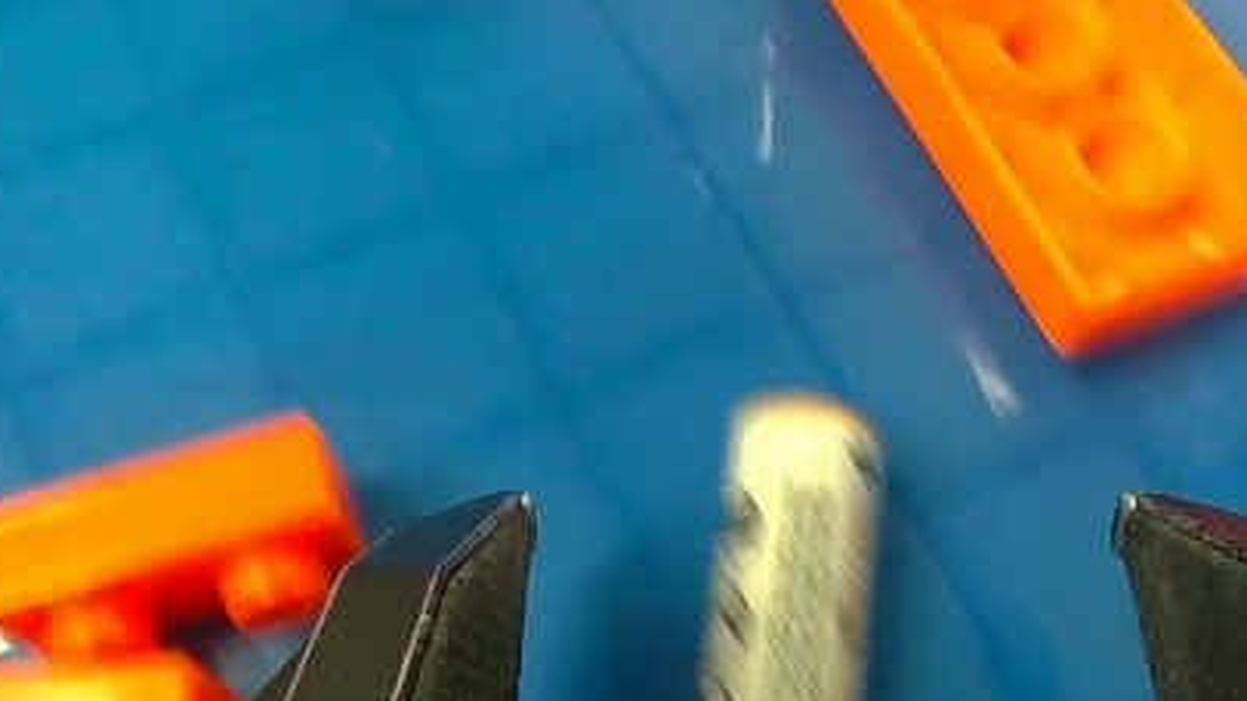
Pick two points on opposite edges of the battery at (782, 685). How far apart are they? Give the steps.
True size ≈ 1.5 cm
Endpoints: (700, 675), (865, 696)
Size in pixels = √((865 − 700)² + (696 − 675)²) = 166 px
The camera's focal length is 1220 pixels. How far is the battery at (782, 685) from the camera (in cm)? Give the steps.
Distance = focal length × true size ÷ size in pixels = 1220 × 1.5 ÷ 166 = 11.0 cm
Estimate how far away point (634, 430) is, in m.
0.127
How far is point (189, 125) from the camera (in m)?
0.142
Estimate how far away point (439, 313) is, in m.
0.133
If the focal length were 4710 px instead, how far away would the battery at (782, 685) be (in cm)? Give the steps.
Distance = focal length × true size ÷ size in pixels = 4710 × 1.5 ÷ 166 = 42.6 cm
